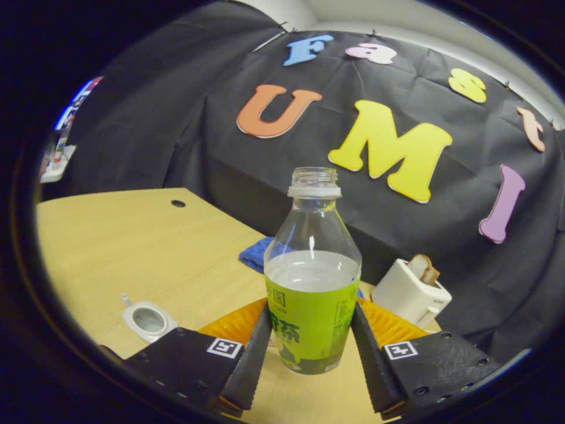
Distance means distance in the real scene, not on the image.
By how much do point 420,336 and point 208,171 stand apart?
91.8cm

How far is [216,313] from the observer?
26.8 cm

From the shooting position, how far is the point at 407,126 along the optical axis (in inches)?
18.76

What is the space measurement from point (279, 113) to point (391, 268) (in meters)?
0.76

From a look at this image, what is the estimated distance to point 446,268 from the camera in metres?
0.42

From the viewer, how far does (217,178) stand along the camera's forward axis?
797 mm

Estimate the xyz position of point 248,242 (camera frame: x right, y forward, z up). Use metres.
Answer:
(-0.113, 0.595, -0.111)

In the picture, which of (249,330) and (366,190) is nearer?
(249,330)

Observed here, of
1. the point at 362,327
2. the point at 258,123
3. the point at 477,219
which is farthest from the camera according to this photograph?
the point at 258,123

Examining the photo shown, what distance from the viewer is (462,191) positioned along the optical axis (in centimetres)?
38.9

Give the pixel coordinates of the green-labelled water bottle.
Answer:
(313, 282)

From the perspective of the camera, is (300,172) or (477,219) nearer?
(300,172)

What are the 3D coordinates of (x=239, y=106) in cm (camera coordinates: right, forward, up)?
(-23.7, 77.5, 57.7)

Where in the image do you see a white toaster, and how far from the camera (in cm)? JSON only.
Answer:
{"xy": [411, 292], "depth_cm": 30.5}

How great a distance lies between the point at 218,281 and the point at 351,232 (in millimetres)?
419

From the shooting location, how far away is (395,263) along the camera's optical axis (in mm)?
441

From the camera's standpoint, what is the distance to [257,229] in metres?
0.72

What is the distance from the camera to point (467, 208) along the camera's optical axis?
376 mm

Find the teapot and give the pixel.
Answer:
(148,320)

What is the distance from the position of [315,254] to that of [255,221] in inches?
25.35
